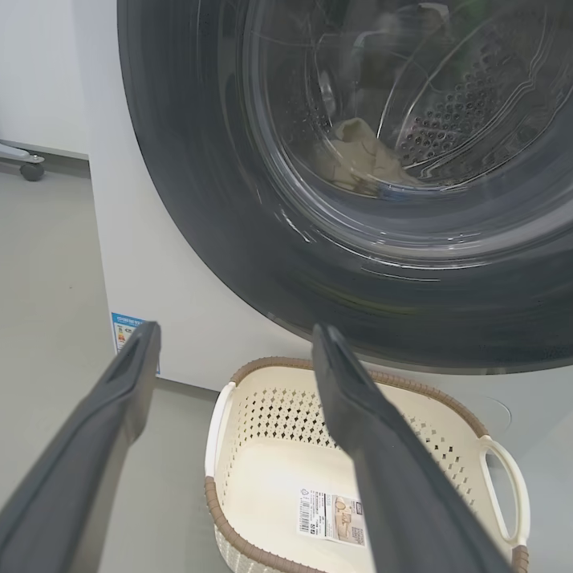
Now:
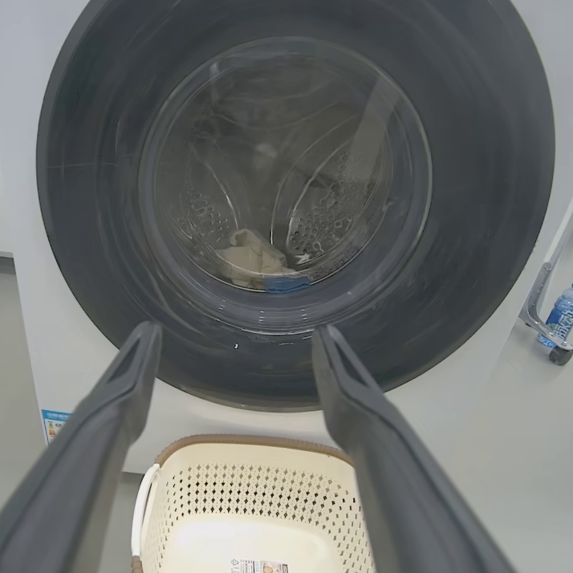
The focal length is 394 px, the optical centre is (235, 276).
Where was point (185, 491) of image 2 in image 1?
[257, 413]
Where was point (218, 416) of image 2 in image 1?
[302, 342]
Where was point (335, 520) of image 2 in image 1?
hidden
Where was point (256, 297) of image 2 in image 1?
[368, 204]
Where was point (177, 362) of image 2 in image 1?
[265, 283]
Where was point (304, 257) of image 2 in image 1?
[429, 159]
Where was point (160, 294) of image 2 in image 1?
[255, 194]
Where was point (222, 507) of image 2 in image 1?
[294, 434]
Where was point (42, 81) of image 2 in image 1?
out of view
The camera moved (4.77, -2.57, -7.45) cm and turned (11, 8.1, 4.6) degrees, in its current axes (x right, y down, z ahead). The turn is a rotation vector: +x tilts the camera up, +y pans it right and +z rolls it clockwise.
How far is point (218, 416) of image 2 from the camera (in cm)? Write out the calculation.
In image 1: (302, 342)
Lens distortion: small
With the camera's turn undone = (302, 342) rotated by (-11, -8.1, -4.6) degrees = (256, 418)
Disparity in x = 256 - 218 = 38 px
Pixels from centre = 256 - 235 = 21 px
Depth = (focal length * move right - pixels from centre * move ahead) / disparity = (394 * 4.77 - 21 * (-7.45)) / 38 = (1879.38 - (-156.45)) / 38 = 2035.83 / 38 = 53.6 cm
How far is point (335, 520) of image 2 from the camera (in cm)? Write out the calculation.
In image 1: hidden, so can't triangulate
Estimated depth: about 53.9 cm
